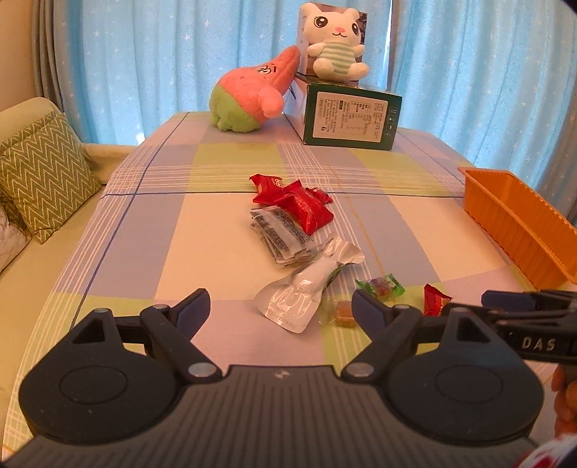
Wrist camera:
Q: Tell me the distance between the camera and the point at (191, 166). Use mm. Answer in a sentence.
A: The camera is 404 millimeters from the point at (191, 166).
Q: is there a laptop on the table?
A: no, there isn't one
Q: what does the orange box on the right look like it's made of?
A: cardboard, by the look of it
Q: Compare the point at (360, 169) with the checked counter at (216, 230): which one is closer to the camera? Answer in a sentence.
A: The checked counter at (216, 230) is nearer the lens.
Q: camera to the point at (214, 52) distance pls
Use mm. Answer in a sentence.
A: That's 701 millimeters.
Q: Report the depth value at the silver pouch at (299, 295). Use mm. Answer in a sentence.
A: It's 212 millimeters away.
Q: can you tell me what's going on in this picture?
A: a black gripper is held over a table with a striped or checked surface, with a pile of small shiny packets in the middle, soft toys and a dark green box at the back, and an orange box off to the right.
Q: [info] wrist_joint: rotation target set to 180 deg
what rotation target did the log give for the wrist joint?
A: the wrist joint's rotation target was set to 180 degrees.
